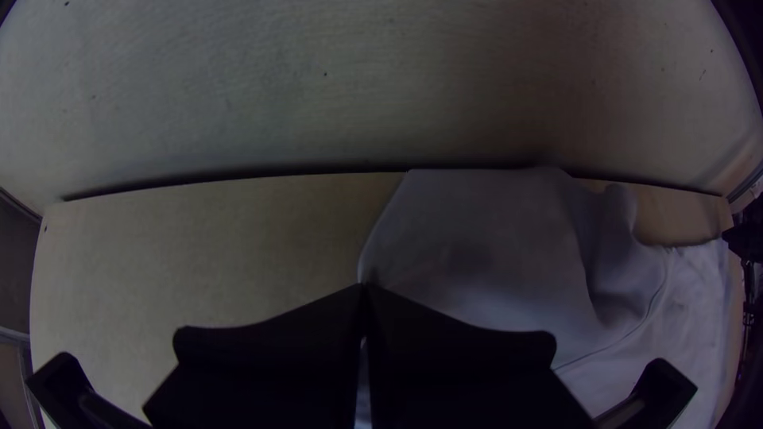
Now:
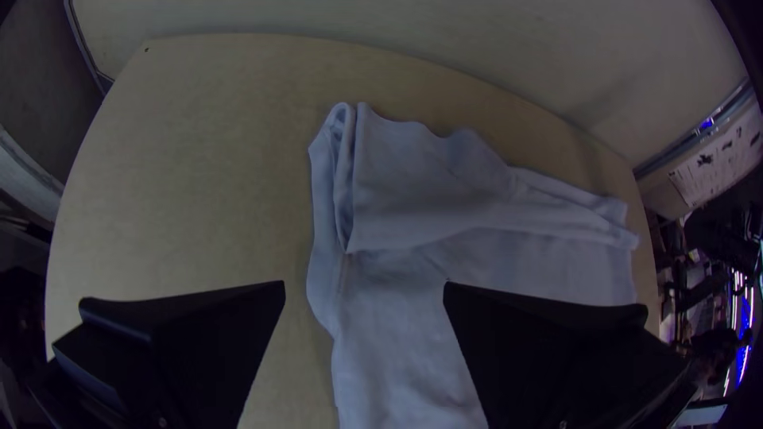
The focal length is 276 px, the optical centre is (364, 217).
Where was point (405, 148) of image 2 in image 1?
out of view
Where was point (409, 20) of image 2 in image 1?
[482, 62]
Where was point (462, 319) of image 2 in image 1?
on the gripper
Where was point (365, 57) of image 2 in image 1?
[373, 204]
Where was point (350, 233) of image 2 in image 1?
out of view
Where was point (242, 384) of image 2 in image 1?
on the gripper
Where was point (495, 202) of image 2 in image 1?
out of view
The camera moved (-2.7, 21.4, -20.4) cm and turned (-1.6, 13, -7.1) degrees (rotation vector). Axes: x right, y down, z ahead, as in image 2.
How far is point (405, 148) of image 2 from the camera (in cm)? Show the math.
Same point in image 1: out of view, so can't triangulate
Estimated depth ≈ 27.7 cm
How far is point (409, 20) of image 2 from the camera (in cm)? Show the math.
Same point in image 1: (482, 62)
Lens distortion: too large to triangulate
Estimated depth ≈ 31.2 cm
